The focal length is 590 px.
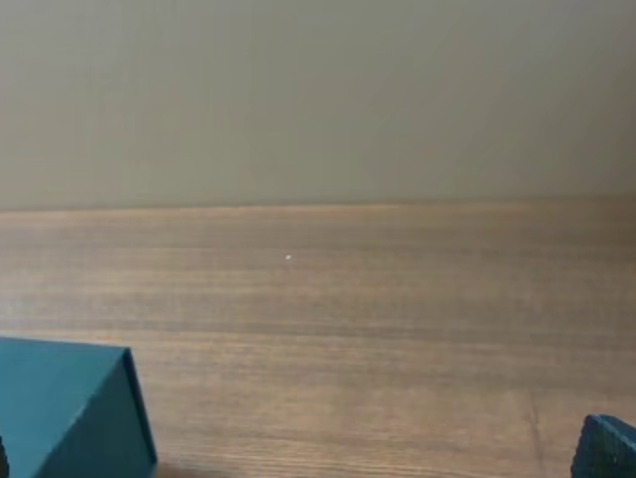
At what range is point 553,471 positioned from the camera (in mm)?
314

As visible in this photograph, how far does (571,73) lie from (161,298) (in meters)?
0.424

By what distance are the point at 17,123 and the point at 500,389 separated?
56.1cm

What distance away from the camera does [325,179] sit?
0.629m

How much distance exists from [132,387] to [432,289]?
0.259 m

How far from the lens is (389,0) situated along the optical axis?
0.539 meters

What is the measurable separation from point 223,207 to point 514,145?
311 millimetres

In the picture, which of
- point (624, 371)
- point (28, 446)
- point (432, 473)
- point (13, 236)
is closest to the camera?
point (28, 446)

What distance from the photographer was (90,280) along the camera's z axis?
523mm

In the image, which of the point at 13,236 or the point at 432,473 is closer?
the point at 432,473

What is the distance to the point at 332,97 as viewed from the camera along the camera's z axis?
1.925 feet

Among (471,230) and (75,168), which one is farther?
(75,168)

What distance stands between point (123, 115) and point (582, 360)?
1.603 feet

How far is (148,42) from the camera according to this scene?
57.8cm

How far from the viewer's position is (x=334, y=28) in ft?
1.823

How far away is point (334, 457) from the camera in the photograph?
33.2 centimetres

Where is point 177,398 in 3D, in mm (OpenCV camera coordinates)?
(-91, 103, 380)

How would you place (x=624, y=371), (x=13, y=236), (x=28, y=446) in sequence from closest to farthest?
1. (x=28, y=446)
2. (x=624, y=371)
3. (x=13, y=236)

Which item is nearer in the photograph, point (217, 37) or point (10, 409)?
point (10, 409)

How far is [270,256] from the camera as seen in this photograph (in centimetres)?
54.3

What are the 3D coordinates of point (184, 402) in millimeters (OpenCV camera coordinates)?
(-86, 104, 378)

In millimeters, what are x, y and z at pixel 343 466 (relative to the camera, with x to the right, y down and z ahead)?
(13, 123, 325)

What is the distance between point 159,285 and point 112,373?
0.765 ft
